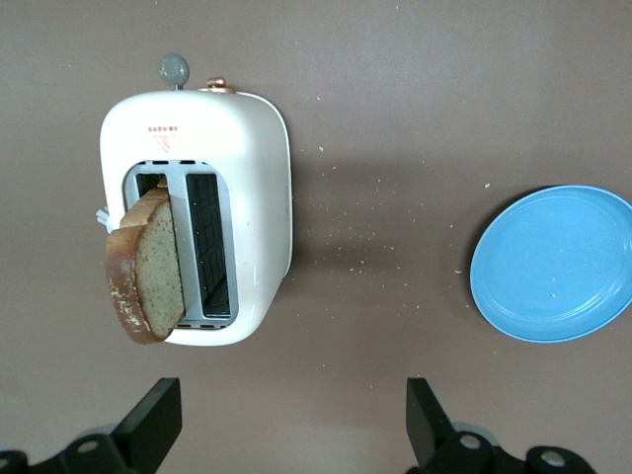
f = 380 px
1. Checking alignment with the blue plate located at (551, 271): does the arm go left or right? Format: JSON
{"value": "right"}
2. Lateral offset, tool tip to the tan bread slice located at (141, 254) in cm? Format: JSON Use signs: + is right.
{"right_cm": -11.2}
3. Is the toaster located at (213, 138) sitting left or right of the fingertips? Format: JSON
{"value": "left"}
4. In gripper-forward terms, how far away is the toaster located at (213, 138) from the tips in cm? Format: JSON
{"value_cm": 13.5}
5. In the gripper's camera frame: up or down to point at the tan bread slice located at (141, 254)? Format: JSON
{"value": "up"}
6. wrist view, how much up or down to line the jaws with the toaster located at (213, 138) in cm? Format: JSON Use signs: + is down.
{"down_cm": -12.8}
